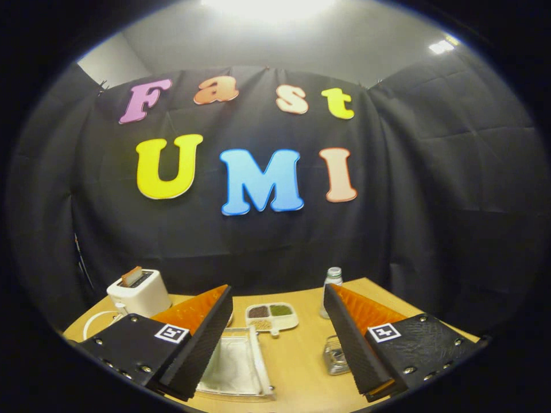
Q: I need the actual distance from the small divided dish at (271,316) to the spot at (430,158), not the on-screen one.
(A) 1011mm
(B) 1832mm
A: (A) 1011mm
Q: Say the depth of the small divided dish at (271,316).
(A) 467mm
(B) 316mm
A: (A) 467mm
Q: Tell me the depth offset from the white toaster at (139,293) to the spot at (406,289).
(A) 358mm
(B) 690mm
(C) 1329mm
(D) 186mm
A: (A) 358mm
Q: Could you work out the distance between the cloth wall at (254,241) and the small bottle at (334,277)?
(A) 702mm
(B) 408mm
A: (B) 408mm
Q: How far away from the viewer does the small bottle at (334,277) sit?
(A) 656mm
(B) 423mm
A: (B) 423mm
